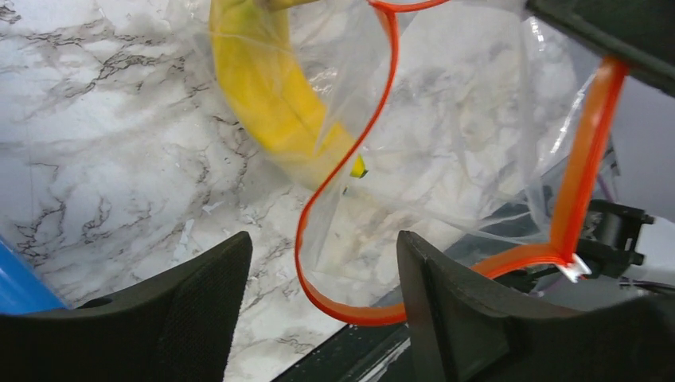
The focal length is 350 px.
straight-line distance the surface at 52,218 to the surface at 486,300: 295 millimeters
the surface at 315,77 depth value: 344 millimeters
the surface at 509,165 depth (from camera): 497 millimeters
distant one of the surface at 486,300, the surface at 52,218: the surface at 52,218
less depth (the surface at 400,28 vs the surface at 275,181): the surface at 275,181
